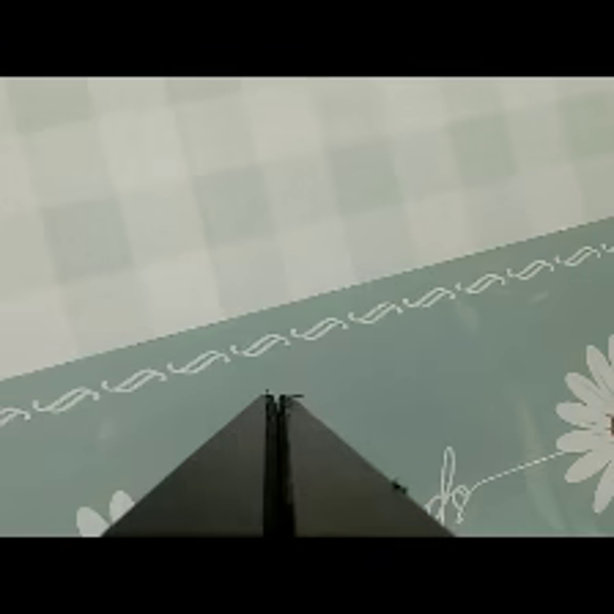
| the spot at pixel column 423, row 256 depth (from camera) | 39 cm. |
| sensor-to-spot at pixel column 209, row 302 distance | 36 cm. |
| the spot at pixel column 582, row 209 depth | 42 cm. |
